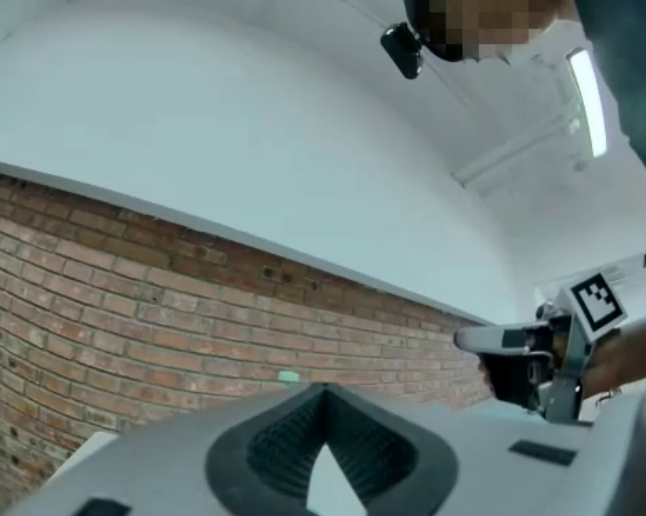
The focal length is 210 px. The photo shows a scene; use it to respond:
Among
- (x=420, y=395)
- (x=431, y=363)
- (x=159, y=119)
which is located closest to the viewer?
(x=159, y=119)

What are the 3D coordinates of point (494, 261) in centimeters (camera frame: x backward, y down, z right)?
(-181.4, -0.6, 179.2)

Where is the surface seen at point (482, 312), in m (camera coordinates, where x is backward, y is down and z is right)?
(-1.294, 0.383, 1.197)

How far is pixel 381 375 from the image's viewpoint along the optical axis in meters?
0.846

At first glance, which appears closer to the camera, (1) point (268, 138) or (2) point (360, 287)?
(1) point (268, 138)

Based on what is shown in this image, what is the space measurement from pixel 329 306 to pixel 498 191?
2829mm

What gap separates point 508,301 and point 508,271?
53.4 cm

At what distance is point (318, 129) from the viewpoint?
947 mm

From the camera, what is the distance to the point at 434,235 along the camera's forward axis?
1191 mm

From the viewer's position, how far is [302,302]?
779mm

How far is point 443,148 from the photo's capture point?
1.912 metres

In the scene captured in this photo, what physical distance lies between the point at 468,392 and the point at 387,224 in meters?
1.418

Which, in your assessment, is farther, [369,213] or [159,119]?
[369,213]

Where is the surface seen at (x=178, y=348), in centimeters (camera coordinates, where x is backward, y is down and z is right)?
(-52.0, 26.3, -43.9)

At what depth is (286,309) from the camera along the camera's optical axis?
0.738 metres

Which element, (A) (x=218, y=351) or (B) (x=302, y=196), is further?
(B) (x=302, y=196)

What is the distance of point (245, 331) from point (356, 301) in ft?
1.624

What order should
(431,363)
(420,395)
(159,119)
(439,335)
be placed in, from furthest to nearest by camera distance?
(439,335), (431,363), (420,395), (159,119)

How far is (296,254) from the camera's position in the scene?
27.87 inches

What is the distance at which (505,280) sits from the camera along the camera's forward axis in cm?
191.9

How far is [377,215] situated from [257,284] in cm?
61.3

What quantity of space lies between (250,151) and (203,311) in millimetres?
580

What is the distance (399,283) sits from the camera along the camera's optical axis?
88.0cm
